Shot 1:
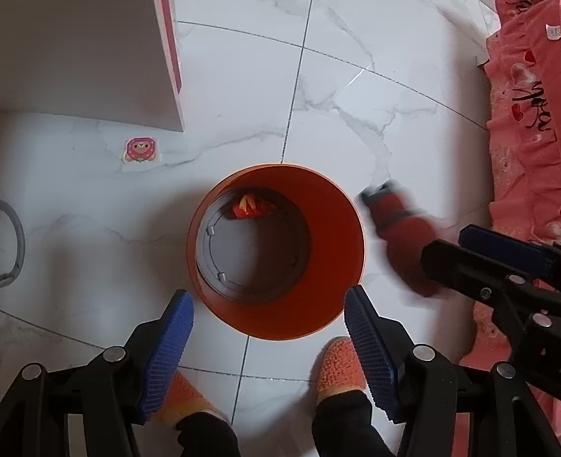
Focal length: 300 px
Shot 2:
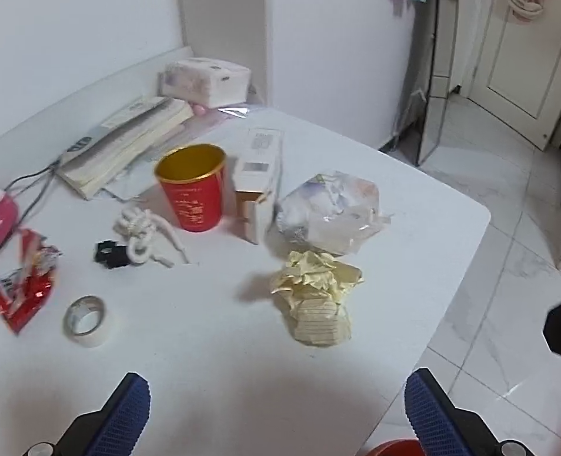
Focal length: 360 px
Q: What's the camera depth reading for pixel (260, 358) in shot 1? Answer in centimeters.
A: 61.3 cm
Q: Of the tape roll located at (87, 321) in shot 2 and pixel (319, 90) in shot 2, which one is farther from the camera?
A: pixel (319, 90) in shot 2
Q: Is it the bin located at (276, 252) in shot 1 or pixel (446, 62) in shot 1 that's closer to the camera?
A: the bin located at (276, 252) in shot 1
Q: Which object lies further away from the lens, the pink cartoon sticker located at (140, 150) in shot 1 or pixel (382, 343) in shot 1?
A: the pink cartoon sticker located at (140, 150) in shot 1
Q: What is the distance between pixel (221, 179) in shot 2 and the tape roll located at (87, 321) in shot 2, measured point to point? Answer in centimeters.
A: 19.7 cm
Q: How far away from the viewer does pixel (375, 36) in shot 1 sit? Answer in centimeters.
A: 69.6 cm
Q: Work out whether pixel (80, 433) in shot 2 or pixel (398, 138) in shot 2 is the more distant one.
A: pixel (398, 138) in shot 2
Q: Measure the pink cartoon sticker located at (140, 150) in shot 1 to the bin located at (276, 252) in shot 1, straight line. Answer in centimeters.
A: 35.2 cm
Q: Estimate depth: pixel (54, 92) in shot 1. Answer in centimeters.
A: 39.6 cm
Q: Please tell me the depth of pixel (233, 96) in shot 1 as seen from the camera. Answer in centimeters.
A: 60.8 cm
